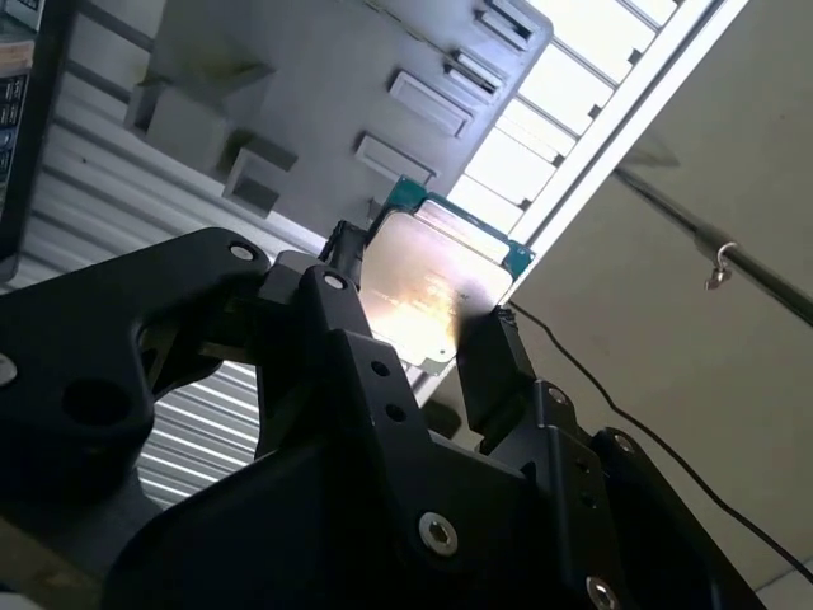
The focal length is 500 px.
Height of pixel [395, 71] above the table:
0.0 centimetres
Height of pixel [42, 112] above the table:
2.0 centimetres
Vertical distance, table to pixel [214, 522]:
32.5 centimetres
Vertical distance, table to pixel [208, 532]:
32.7 centimetres
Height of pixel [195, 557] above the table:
33.0 centimetres
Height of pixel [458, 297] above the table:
23.6 centimetres
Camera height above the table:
36.1 centimetres
